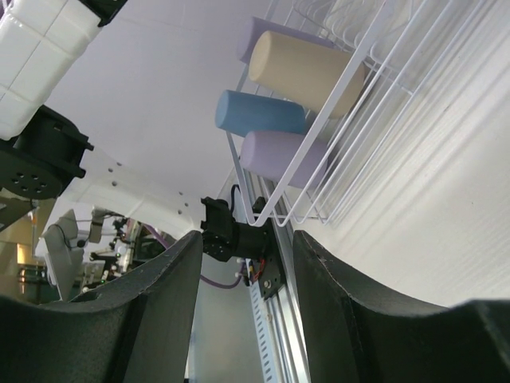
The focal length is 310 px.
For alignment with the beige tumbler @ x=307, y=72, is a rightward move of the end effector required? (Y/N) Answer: Y
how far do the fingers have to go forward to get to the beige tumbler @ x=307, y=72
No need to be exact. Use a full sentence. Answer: The fingertips would draw level with the beige tumbler @ x=307, y=72 after a forward move of 27 centimeters.
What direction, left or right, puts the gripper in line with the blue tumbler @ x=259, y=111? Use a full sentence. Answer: Compared with the jaws, the blue tumbler @ x=259, y=111 is off to the right.
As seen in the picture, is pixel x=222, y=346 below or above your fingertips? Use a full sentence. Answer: In the picture, pixel x=222, y=346 is below the fingertips.
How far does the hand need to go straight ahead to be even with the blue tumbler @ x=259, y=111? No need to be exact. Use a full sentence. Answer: Along the gripper's pointing direction, the blue tumbler @ x=259, y=111 lies ahead of the fingertips by 32 centimeters.
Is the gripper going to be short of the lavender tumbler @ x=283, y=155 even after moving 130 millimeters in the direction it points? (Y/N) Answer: Y
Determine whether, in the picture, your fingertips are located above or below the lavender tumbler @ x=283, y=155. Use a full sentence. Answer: In the picture, the fingertips are below the lavender tumbler @ x=283, y=155.
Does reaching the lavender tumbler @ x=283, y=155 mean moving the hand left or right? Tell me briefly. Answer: The lavender tumbler @ x=283, y=155 lies to the gripper's right.
